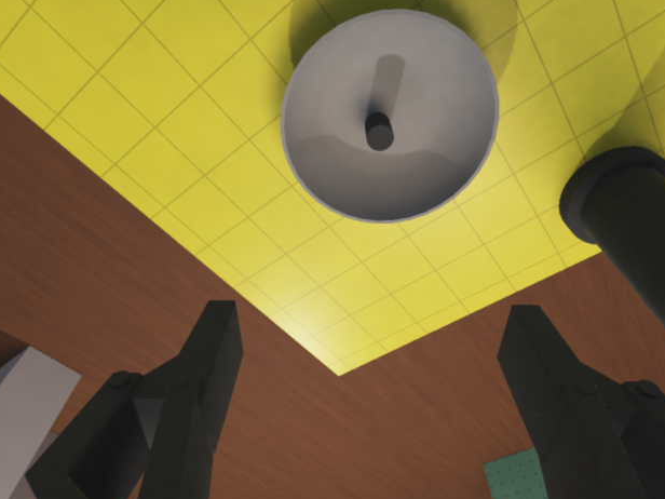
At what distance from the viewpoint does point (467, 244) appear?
40.8cm

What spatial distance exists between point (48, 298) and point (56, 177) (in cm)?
49.5

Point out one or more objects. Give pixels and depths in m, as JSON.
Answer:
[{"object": "cap", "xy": [379, 132], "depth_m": 0.308}, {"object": "bowl", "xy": [419, 105], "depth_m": 0.324}]

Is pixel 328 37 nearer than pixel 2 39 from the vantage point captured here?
Yes

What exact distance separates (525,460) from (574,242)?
1.93 metres

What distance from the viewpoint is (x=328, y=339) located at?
49.1 centimetres

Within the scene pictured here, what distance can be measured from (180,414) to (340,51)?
267 mm

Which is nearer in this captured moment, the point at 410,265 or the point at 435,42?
the point at 435,42

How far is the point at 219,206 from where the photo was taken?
386 mm

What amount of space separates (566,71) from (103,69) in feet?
1.15

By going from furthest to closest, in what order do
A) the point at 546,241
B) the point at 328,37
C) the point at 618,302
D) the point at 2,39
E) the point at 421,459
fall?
the point at 421,459 > the point at 618,302 > the point at 546,241 > the point at 2,39 > the point at 328,37

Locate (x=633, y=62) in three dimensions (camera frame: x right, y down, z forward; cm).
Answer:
(22.4, -13.9, 30.8)

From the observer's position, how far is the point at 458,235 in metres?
0.40

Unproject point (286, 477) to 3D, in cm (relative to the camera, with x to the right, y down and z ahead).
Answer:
(-23.3, 116.5, 214.2)

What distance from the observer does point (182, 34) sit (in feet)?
0.99

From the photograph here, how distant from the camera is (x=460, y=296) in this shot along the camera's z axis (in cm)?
44.8

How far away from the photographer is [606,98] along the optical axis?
32.4cm

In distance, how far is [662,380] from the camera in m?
1.65
